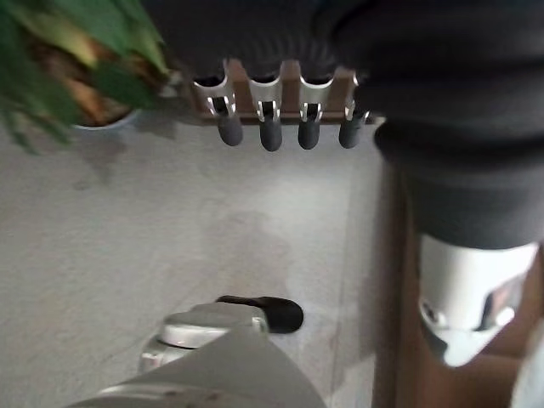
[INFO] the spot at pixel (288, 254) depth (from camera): 65 centimeters.
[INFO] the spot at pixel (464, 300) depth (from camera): 12 centimeters.
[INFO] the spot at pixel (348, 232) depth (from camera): 66 centimeters.
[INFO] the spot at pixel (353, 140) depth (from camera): 19 centimeters.
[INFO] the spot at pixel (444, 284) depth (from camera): 12 centimeters.
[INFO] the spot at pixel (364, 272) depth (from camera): 64 centimeters.
